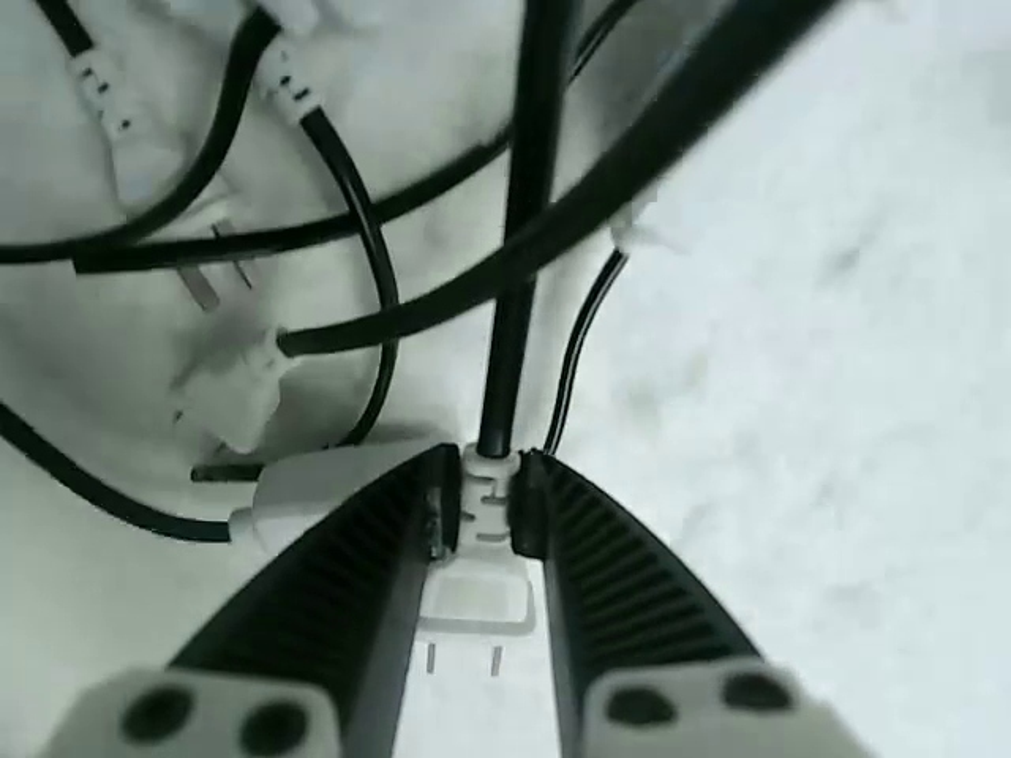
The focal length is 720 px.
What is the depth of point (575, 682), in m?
0.083
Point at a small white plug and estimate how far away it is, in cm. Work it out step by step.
Position in the image: (229, 395)
Opposite edges: (201, 363), (278, 402)
Size in the image = √((278 − 201)² + (402 − 363)²) = 86 px
True size ≈ 2.0 cm
Distance from the camera = focal length × true size / size in the image = 720 × 2.0 / 86 = 16.7 cm
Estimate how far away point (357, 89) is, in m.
0.141
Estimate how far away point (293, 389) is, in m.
0.174
